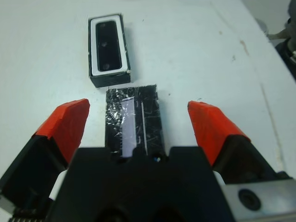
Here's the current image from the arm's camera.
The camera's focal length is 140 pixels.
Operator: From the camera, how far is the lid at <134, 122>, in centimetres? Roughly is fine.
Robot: I'd say 13cm.
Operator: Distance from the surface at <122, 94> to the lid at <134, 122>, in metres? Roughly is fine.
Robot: Best guess: 0.03m.
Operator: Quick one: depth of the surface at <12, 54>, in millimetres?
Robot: Depth: 221mm.
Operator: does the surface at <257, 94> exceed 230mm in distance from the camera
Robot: No.
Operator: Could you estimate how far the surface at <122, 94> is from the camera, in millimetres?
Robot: Around 141mm.
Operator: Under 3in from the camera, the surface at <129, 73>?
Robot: No.
